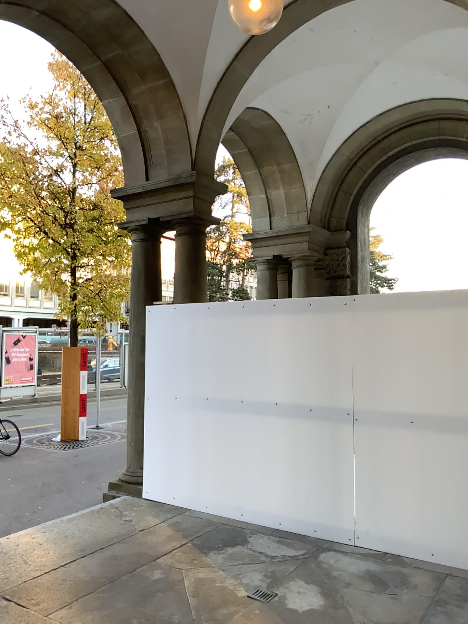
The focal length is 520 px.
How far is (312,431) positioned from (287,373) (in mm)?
565

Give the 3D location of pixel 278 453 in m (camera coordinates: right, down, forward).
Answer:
(0.41, 1.37, 4.77)

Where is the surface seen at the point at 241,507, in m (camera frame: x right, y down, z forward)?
(0.08, 1.91, 4.89)

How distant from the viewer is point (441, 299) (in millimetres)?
4102

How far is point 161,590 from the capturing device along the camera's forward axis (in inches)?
137

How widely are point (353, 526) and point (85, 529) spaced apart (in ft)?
7.72

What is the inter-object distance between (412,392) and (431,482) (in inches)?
27.5

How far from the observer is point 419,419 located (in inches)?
162

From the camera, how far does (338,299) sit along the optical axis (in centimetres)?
459

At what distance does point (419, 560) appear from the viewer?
395cm

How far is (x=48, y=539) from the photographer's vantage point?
442 centimetres

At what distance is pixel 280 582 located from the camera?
3582 millimetres

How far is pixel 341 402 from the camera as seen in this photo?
4.48 m

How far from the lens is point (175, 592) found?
11.3 ft

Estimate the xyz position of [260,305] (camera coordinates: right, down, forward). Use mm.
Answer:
(267, -5, 4965)
